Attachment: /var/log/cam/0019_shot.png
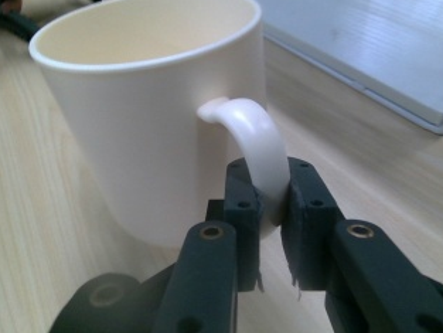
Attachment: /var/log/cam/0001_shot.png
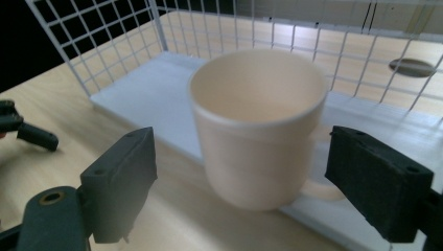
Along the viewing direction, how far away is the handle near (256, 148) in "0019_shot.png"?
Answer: about 81 mm
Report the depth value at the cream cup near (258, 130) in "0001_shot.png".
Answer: about 114 mm
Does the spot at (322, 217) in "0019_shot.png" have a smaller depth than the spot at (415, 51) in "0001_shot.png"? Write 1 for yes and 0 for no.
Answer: 1
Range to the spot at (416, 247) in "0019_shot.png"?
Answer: about 138 mm
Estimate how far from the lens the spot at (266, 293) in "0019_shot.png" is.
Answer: about 139 mm
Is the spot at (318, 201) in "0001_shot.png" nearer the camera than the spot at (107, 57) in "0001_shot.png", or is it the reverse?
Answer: the spot at (318, 201) in "0001_shot.png"
